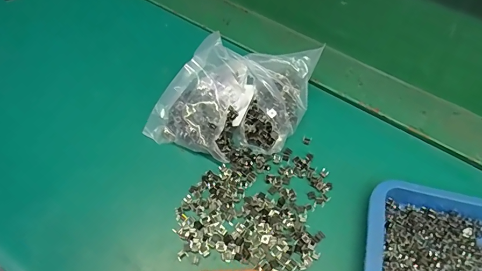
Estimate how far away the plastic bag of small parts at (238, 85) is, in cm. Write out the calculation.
Edge pixels: (172, 79), (303, 115)
True span ≈ 12.4 cm
Span in the image = √((303 - 172)² + (115 - 79)²) = 136 px
Focal length ≈ 370 px
Distance = focal length × true span / span in the image = 370 × 12.4 / 136 = 33.7 cm
